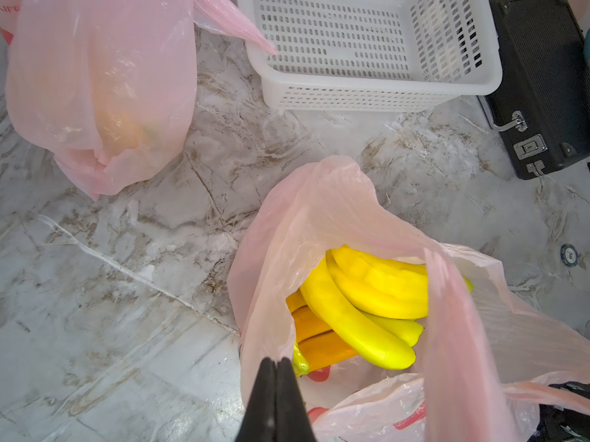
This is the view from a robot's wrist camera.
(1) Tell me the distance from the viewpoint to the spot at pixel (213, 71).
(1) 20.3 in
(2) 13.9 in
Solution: (2) 13.9 in
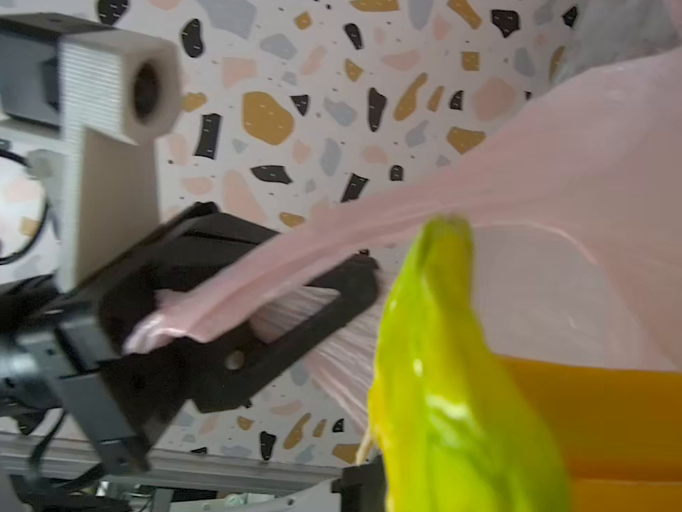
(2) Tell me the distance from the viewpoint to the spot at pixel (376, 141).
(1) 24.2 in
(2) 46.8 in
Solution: (1) 24.2 in
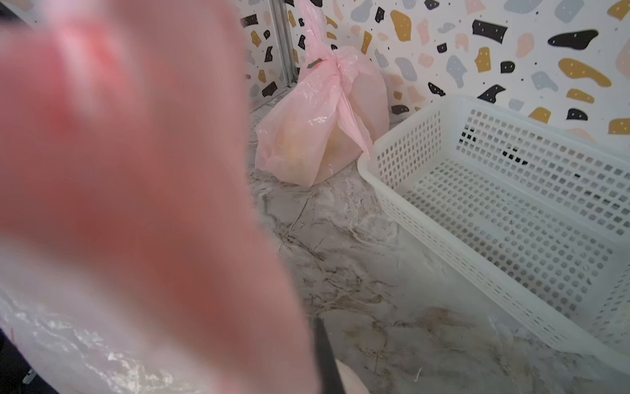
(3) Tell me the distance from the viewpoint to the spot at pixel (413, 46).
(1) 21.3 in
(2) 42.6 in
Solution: (1) 21.3 in
